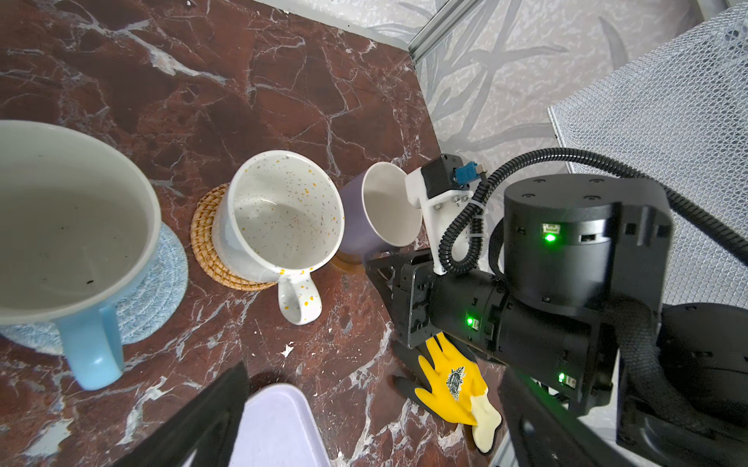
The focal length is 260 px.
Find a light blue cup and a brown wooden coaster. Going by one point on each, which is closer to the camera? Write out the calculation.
Light blue cup: at (60, 226), depth ~ 18.8 cm
Brown wooden coaster: at (344, 265), depth ~ 32.2 cm
Compare the depths: 18.8 < 32.2
Answer: light blue cup
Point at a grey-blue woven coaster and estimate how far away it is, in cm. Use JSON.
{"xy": [162, 283], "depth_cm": 21.5}
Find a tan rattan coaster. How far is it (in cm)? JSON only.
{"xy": [207, 242], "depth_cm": 24.3}
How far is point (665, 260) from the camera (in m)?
0.11
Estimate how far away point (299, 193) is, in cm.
25.3
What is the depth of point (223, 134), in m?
0.28
